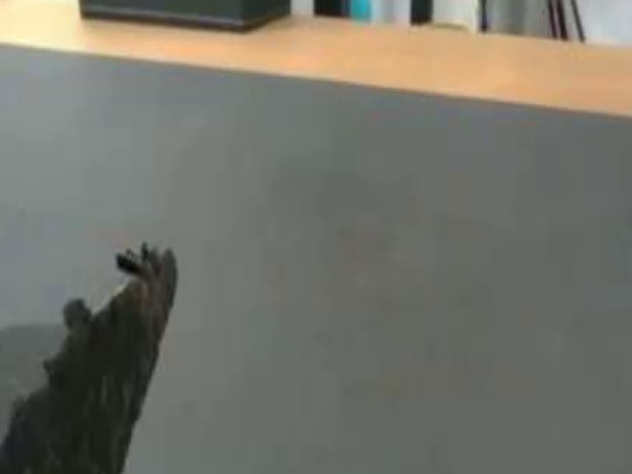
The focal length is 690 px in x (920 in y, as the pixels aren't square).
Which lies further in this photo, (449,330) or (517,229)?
(517,229)

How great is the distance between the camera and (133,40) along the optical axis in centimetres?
74.1

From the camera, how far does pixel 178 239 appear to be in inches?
14.99

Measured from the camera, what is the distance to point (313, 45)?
0.72 metres

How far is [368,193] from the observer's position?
16.51 inches

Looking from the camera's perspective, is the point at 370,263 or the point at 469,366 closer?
the point at 469,366

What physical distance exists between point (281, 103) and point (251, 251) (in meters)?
0.21

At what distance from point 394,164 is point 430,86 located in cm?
16.2

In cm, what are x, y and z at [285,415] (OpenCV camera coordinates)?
(-1.1, 5.1, 26.2)

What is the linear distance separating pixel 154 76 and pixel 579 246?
39.4cm

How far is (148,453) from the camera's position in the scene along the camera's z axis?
24.9 centimetres

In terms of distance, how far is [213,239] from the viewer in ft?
1.25

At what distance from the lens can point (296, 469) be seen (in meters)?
0.24

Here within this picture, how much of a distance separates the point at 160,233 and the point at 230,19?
1.322ft

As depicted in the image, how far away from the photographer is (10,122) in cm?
53.1

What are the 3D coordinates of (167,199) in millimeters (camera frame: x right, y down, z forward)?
(-86, -16, 420)

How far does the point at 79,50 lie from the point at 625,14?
2658mm

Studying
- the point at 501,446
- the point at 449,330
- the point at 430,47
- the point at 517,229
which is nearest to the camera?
the point at 501,446

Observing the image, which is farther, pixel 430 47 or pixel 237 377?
pixel 430 47

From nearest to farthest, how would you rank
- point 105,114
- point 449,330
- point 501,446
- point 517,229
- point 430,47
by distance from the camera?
1. point 501,446
2. point 449,330
3. point 517,229
4. point 105,114
5. point 430,47

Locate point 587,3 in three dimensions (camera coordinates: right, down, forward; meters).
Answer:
(1.162, -0.750, 2.856)

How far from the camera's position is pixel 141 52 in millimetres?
699
